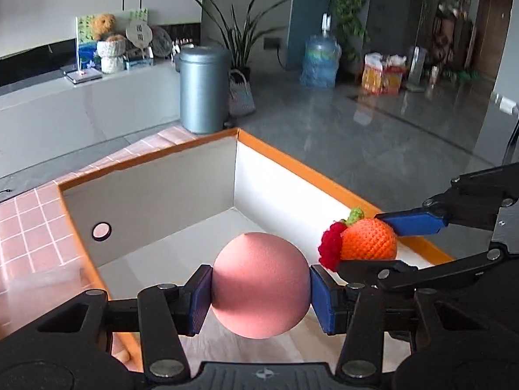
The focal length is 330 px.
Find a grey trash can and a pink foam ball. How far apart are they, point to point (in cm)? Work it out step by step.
Grey trash can: at (205, 66), depth ≈ 140.3 cm
Pink foam ball: at (261, 281), depth ≈ 12.3 cm
Gap in the image plane ≈ 67.4 cm
Depth gap = 140.3 − 12.3 = 128.0 cm
Distance = √(gap in the image plane² + depth gap²) = √(67.4² + 128.0²) = 144.7 cm
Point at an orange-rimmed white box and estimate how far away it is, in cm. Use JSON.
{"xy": [168, 207], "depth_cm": 35.8}
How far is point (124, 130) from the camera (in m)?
1.492
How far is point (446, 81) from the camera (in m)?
3.686
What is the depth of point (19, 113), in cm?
106.6
